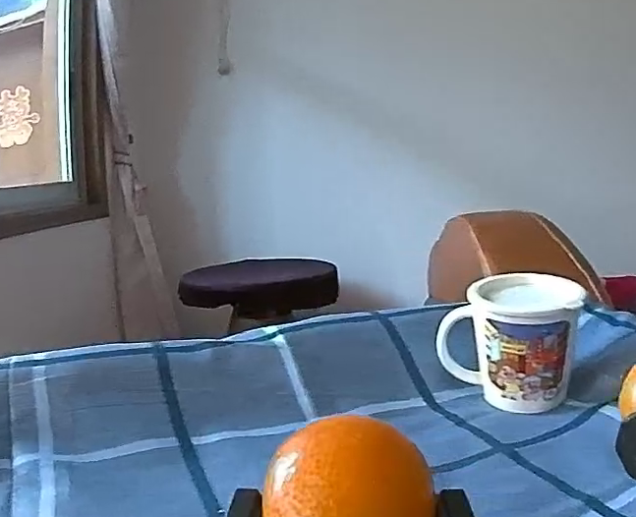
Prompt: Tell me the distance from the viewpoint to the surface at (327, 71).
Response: 2595 millimeters

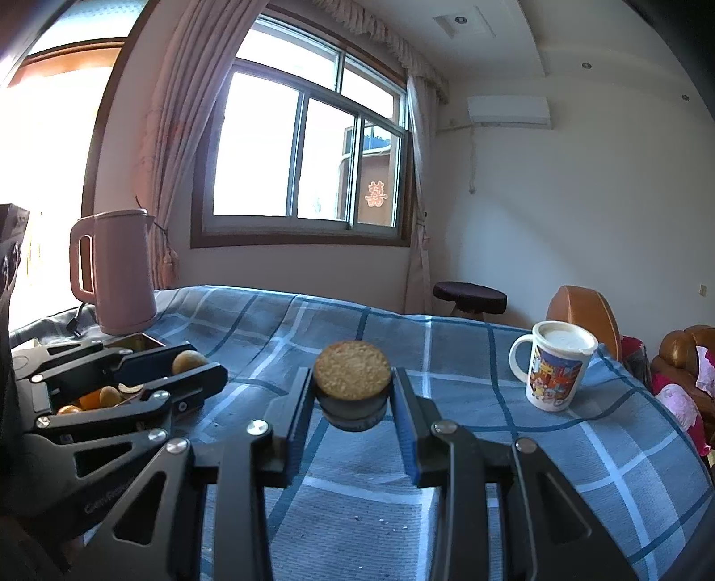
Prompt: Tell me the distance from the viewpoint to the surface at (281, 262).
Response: 1519 millimeters

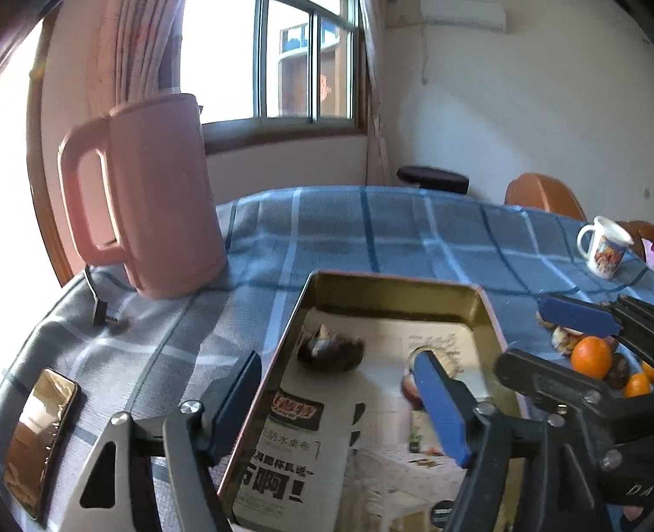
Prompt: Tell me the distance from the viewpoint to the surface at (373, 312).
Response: 239 millimeters

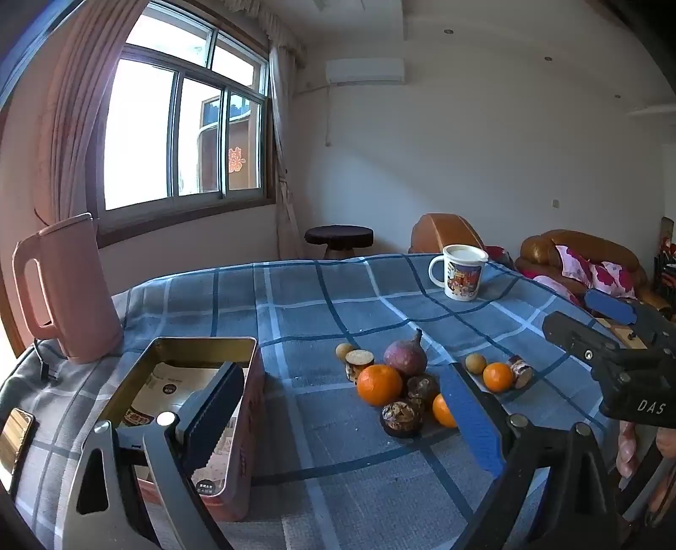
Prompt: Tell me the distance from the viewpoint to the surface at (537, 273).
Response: 1793 millimeters

